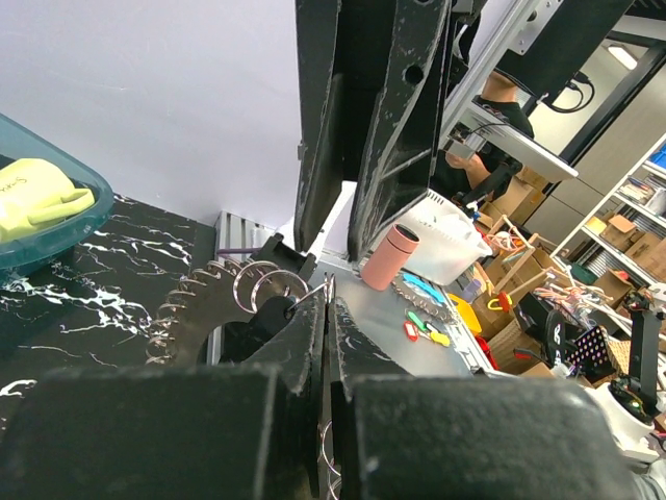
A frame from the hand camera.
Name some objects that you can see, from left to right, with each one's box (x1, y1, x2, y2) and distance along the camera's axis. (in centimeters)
1. yellow plastic object: [0, 158, 95, 243]; 45.8 cm
2. white plastic basket: [396, 190, 492, 285]; 96.3 cm
3. red clip: [404, 321, 419, 342]; 78.2 cm
4. yellow plastic object: [430, 331, 451, 347]; 81.9 cm
5. yellow plastic object: [447, 294, 482, 335]; 265.5 cm
6. cardboard box: [593, 270, 633, 309]; 349.7 cm
7. cardboard box: [600, 215, 638, 252]; 363.0 cm
8. cardboard box: [625, 232, 662, 266]; 340.2 cm

